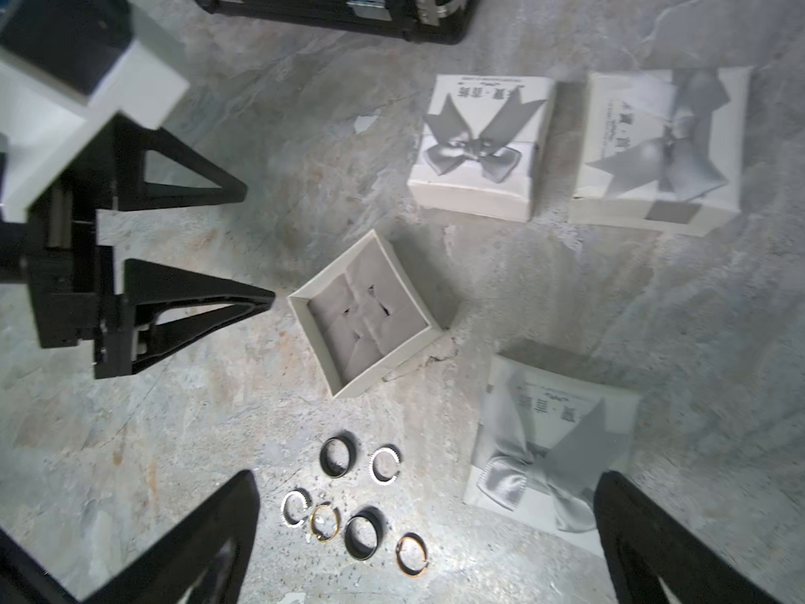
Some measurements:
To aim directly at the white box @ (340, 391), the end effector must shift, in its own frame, down.
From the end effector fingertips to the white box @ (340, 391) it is 12 cm.
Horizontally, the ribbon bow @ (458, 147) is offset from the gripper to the right.
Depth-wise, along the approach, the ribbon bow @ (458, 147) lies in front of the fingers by 16 cm.
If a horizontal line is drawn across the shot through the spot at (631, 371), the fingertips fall below it.
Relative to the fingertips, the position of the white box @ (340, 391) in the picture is higher.
